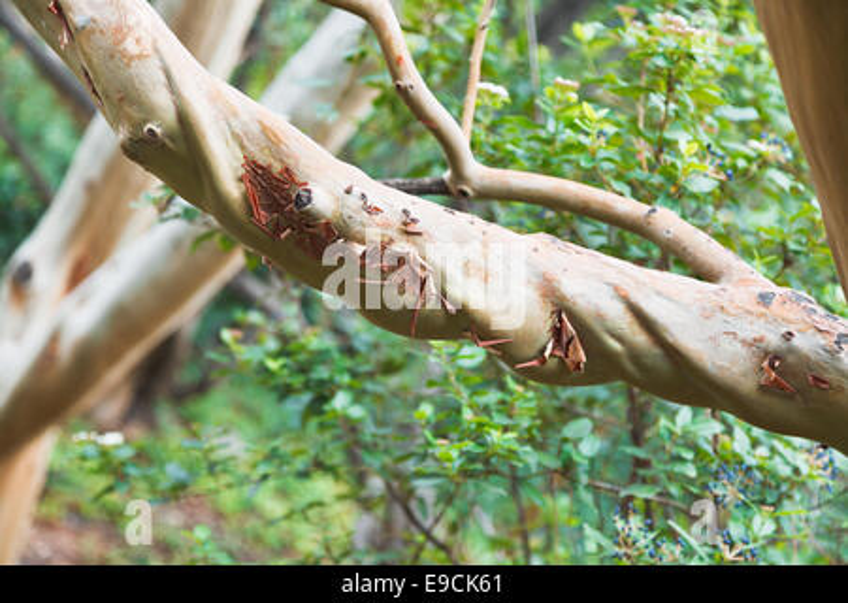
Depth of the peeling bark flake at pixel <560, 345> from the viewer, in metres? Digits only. 1.35
